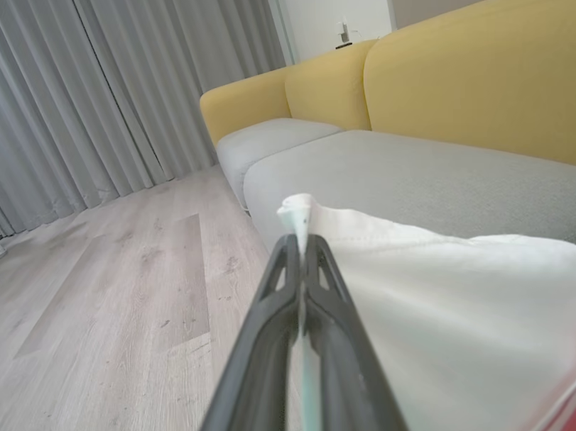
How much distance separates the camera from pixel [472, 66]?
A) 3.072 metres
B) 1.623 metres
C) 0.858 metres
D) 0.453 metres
C) 0.858 metres
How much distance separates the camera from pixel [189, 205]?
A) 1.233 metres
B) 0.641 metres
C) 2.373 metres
C) 2.373 metres
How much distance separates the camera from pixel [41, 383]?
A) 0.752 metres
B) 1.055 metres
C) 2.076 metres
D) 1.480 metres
B) 1.055 metres
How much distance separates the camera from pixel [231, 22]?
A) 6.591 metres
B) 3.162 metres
B) 3.162 metres
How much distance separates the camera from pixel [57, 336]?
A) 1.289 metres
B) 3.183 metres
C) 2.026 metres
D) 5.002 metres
A) 1.289 metres
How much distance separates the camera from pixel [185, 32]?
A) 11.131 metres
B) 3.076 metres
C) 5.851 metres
B) 3.076 metres
